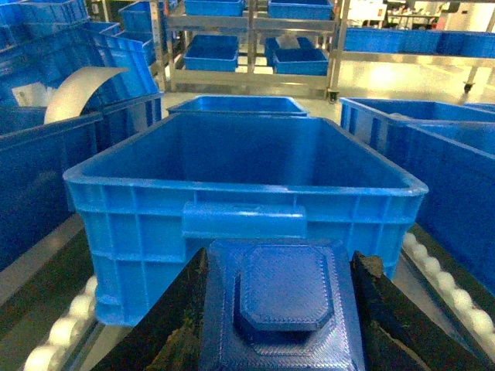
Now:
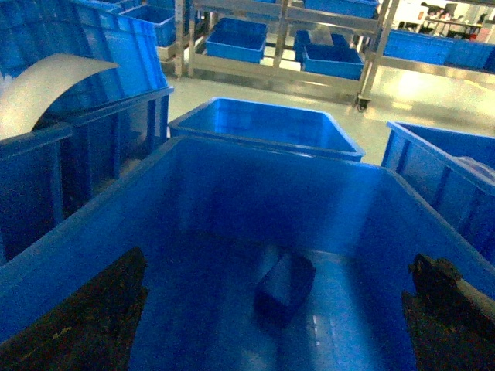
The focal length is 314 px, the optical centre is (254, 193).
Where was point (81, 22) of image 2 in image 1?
[96, 45]
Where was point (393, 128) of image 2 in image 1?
[343, 102]
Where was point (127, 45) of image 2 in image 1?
[126, 59]
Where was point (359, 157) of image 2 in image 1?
[304, 114]
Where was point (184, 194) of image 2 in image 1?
[184, 155]
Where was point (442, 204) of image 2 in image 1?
[376, 145]
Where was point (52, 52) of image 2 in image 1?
[81, 66]
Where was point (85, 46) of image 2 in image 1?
[100, 62]
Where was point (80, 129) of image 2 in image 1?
[105, 117]
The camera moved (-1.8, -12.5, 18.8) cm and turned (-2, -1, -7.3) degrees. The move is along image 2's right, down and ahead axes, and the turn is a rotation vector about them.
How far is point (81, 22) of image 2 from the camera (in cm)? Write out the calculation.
In image 1: (96, 45)
Lens distortion: small
With the camera's turn undone = (96, 45) rotated by (2, 1, 7.3) degrees = (121, 14)
Shift in x = 121 - 81 = 40 px
Pixels from centre = 121 - 254 = -133 px
Depth = (focal length × move right - pixels from centre × move ahead) / shift = (314 × (-1.8) - (-133) × 18.8) / 40 = (-565.2 - (-2500.4)) / 40 = 1935.2 / 40 = 48.4 cm
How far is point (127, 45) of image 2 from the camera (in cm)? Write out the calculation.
In image 1: (126, 59)
Lens distortion: small
With the camera's turn undone = (126, 59) rotated by (2, 1, 7.3) degrees = (149, 32)
Shift in x = 149 - 127 = 22 px
Pixels from centre = 149 - 254 = -105 px
Depth = (focal length × move right - pixels from centre × move ahead) / shift = (314 × (-1.8) - (-105) × 18.8) / 22 = (-565.2 - (-1974)) / 22 = 1408.8 / 22 = 64.0 cm
